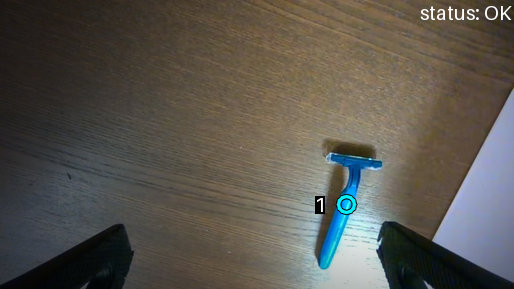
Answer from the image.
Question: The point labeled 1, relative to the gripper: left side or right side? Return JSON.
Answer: {"result": "right"}

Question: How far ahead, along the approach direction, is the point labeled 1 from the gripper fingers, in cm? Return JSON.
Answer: {"result_cm": 9.7}

